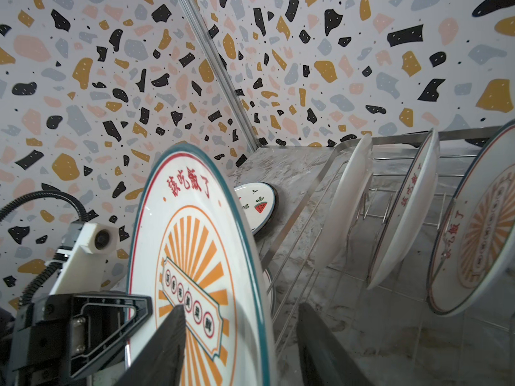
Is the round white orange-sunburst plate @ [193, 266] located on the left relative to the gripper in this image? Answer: yep
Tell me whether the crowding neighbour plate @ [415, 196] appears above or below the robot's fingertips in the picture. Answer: above
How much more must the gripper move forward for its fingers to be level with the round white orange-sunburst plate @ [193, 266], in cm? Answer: 4.5 cm
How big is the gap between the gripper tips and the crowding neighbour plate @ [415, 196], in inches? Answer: 6.5 in
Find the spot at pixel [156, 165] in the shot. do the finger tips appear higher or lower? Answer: lower
